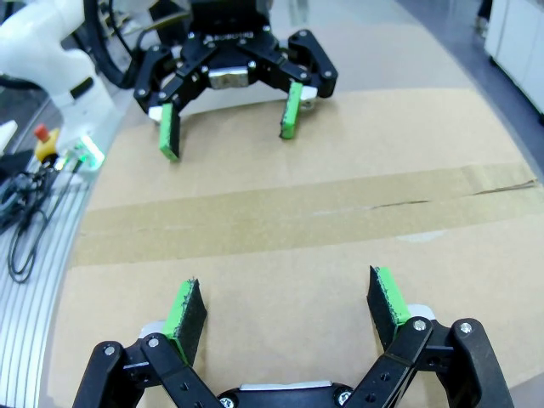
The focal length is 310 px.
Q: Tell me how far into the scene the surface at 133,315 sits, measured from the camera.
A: roughly 15.4 cm
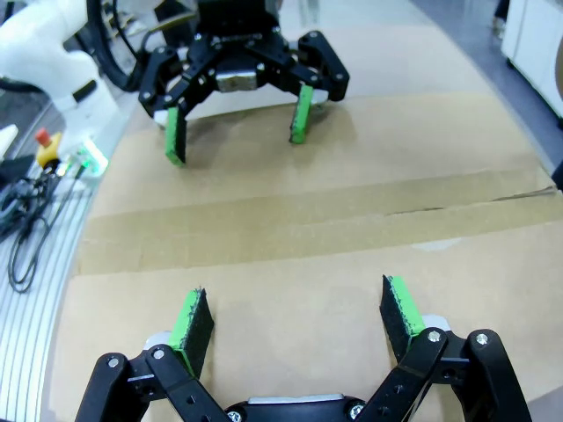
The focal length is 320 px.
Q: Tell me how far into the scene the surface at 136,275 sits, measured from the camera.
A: roughly 17.3 cm
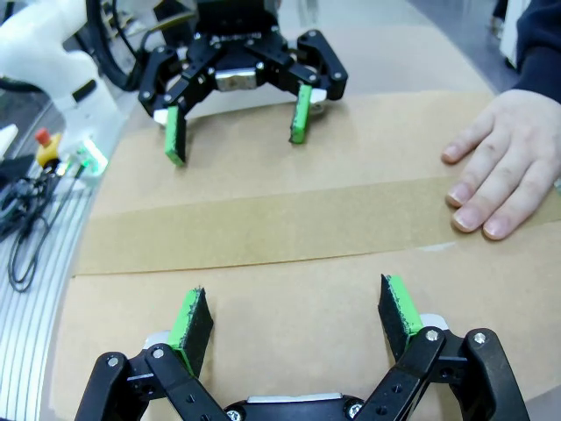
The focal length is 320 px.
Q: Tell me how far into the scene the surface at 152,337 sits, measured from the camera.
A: roughly 10.7 cm
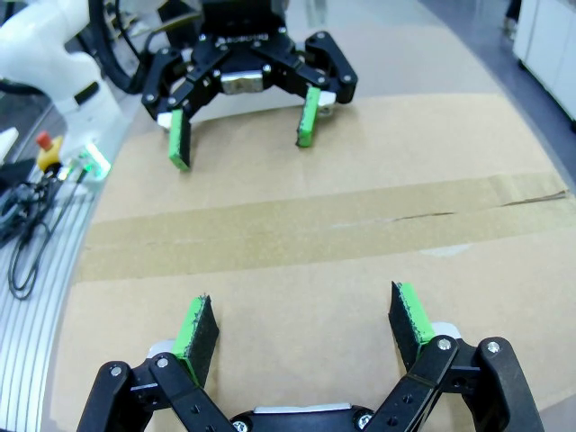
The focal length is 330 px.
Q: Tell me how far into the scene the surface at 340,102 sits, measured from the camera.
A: roughly 22.9 cm
